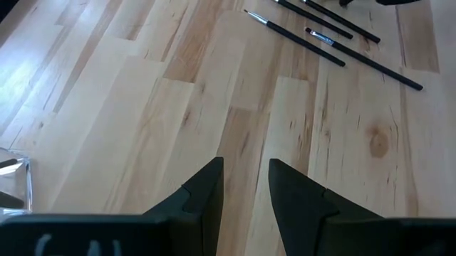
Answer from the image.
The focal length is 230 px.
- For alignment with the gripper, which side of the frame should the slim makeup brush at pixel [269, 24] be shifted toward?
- left
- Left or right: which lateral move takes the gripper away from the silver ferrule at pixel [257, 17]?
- left
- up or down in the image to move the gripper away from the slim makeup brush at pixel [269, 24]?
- down
